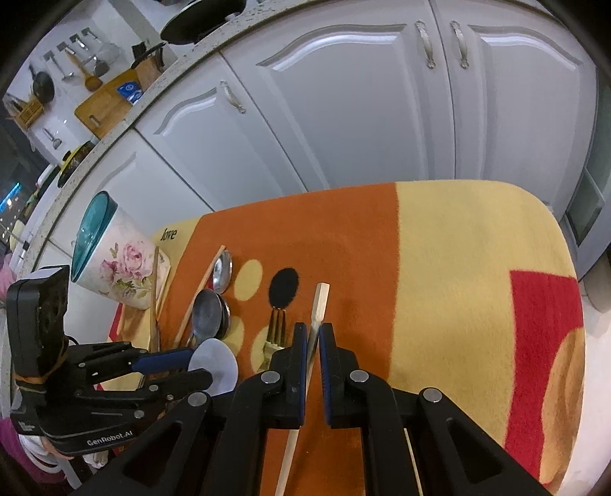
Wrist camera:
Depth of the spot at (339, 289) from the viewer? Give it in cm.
Close to 16.7cm.

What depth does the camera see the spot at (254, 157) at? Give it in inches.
About 24.5in from the camera.

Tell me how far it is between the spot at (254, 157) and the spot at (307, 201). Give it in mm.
Straight line: 501mm.

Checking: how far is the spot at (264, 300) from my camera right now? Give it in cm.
I'd estimate 19.0cm.

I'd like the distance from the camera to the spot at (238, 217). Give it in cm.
About 26.6cm from the camera.

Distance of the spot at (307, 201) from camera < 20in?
yes

